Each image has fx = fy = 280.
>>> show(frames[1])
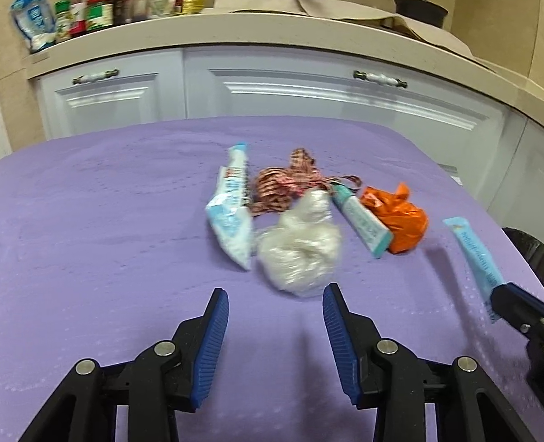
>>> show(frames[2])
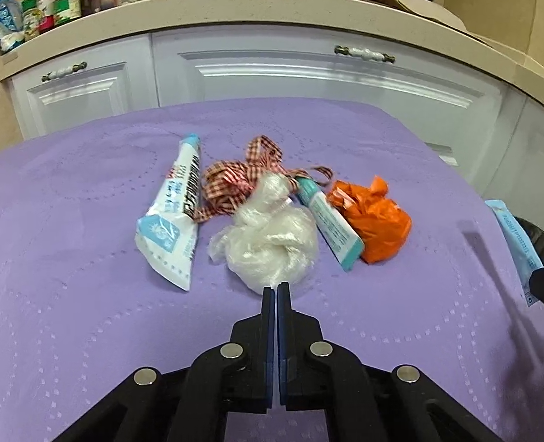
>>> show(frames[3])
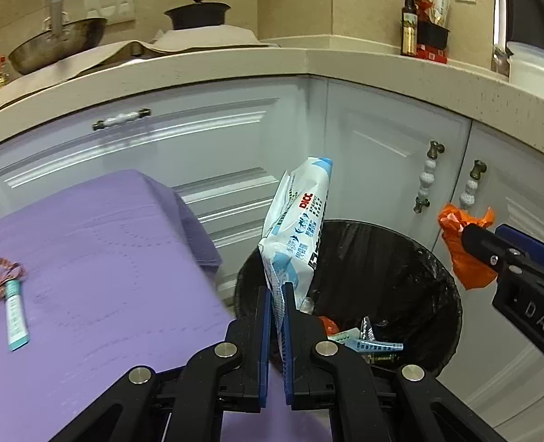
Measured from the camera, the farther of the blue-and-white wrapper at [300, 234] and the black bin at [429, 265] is the black bin.
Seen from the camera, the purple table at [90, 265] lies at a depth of 224 millimeters.
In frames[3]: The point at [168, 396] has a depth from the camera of 61 millimeters.
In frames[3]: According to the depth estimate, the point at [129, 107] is 448 millimeters from the camera.
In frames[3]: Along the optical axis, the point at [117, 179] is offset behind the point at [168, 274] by 166 millimeters.
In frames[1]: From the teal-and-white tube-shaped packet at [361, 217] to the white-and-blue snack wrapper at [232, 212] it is 102 millimeters.
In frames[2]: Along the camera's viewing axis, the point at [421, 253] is 179 millimeters out.
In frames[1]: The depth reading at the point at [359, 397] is 63 millimeters.
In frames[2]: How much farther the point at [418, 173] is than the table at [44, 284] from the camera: 112 millimeters.
